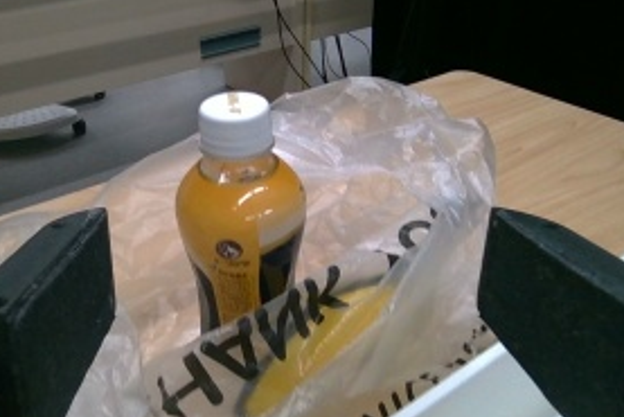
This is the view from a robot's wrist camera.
Longest visible extent of the bottle? Measure in inches.
=> Approx. 3.7 inches
Check whether the width of the white cap is under 0.6 inches.
=> No
how wide is the bottle, more than 4 inches?
=> No
How far off is the bottle from whoever took this picture? Measure in inches.
=> Approx. 8.0 inches
I want to know how far the bag at column 239, row 402 is from the bottle at column 239, row 194. Measure in inches.
=> Approx. 3.5 inches
For this image, determine the depth of the bag. Measure in inches.
=> Approx. 8.3 inches
